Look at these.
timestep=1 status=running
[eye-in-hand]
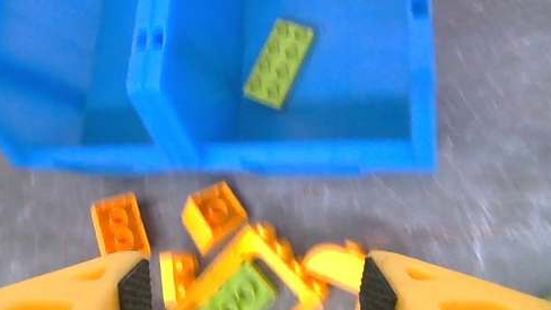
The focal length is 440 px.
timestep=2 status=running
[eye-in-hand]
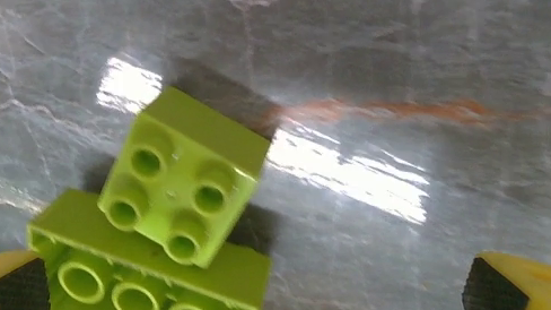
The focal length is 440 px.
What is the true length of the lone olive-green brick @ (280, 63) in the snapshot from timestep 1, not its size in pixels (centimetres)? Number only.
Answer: 6.7
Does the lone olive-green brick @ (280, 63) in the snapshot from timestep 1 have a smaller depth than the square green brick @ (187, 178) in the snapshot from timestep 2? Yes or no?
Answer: No.
